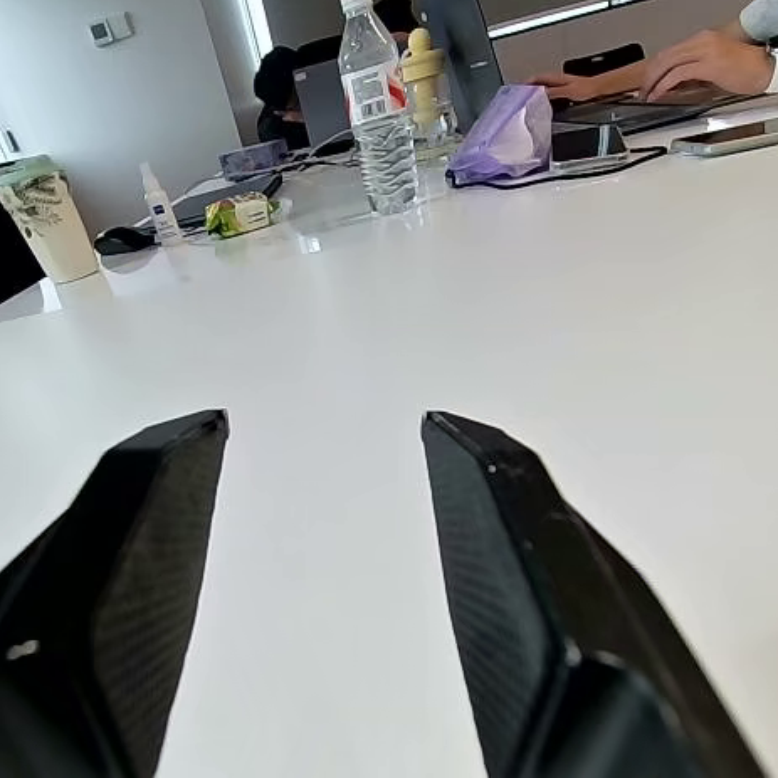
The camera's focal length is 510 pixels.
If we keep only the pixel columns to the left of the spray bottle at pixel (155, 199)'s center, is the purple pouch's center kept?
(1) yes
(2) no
2
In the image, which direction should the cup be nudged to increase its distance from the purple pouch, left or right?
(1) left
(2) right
1
